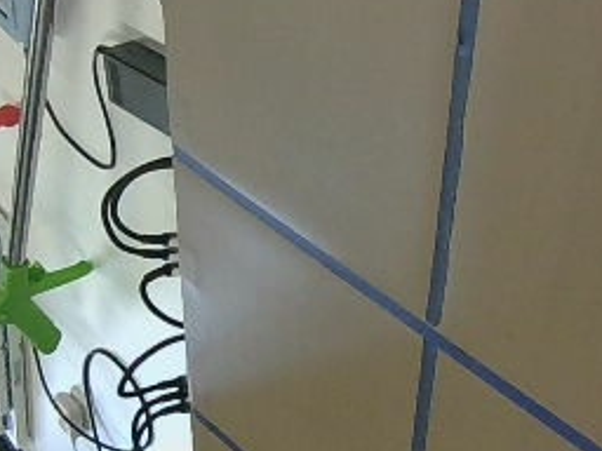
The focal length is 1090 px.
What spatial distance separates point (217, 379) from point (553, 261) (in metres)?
0.38

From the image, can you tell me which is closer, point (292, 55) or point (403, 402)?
point (292, 55)

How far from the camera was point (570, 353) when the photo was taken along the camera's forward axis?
502 mm

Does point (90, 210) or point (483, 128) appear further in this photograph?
point (90, 210)

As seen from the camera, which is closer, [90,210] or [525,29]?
[525,29]

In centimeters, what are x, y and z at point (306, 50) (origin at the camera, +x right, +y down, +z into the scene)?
(0.3, -9.1, 57.1)

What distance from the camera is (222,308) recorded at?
759mm

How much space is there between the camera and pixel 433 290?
0.57m

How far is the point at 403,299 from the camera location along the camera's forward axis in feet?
1.93

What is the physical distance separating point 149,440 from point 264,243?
18.19 inches

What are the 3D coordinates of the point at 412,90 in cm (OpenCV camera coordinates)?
(5.3, -6.4, 51.9)

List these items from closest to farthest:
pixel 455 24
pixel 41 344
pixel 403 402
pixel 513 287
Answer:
pixel 455 24 → pixel 513 287 → pixel 403 402 → pixel 41 344

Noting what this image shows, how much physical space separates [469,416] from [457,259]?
0.10 m

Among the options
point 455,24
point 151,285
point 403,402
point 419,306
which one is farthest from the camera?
point 151,285

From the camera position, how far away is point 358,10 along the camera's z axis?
1.734ft

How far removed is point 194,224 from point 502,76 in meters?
0.32

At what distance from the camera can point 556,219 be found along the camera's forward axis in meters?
0.48

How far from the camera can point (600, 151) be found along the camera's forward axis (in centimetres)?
44.4

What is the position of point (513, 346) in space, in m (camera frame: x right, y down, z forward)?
(0.104, 0.059, 0.531)

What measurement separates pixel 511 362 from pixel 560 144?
129 mm

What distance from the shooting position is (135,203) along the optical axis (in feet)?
3.03

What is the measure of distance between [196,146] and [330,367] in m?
0.16

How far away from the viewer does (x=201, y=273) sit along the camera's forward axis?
761 millimetres
